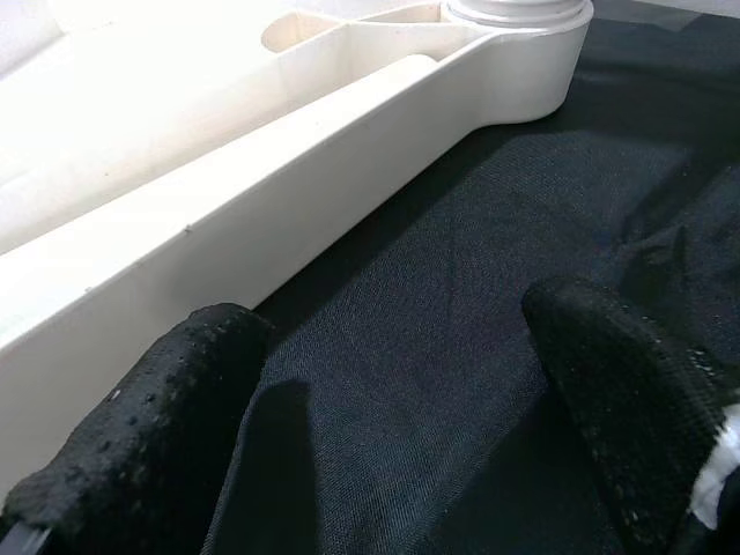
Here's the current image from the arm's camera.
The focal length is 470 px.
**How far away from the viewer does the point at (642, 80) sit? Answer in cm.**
19.7cm

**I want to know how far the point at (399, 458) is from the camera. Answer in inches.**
3.8in

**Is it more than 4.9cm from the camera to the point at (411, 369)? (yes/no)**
yes

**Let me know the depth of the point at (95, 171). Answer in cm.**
12.7cm

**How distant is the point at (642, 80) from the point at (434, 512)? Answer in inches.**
7.9in

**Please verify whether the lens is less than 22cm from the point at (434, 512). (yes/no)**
yes

